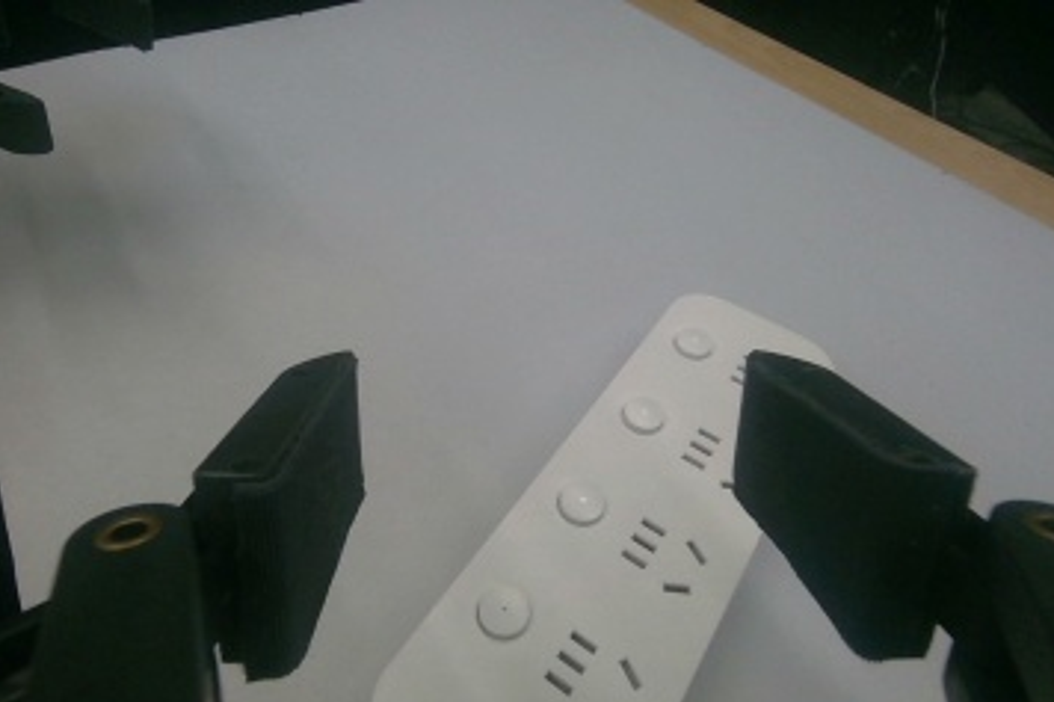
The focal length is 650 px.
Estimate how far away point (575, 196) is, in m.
0.36
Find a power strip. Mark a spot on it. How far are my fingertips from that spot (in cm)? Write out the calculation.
Where the fingertips would meet: at (532, 392), depth ≈ 11.2 cm
Power strip: at (608, 534), depth ≈ 19.5 cm
Forward = object depth - fingertip depth = 19.5 - 11.2 = 8.3 cm
Right of the fingertips ≈ 3.0 cm
Down from the fingertips ≈ 4.8 cm
Total distance = √(forward² + right² + down²) = √(8.3² + 3.0² + 4.8²) = 10.0 cm
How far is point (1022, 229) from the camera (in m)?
0.36
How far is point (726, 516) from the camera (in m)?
0.20
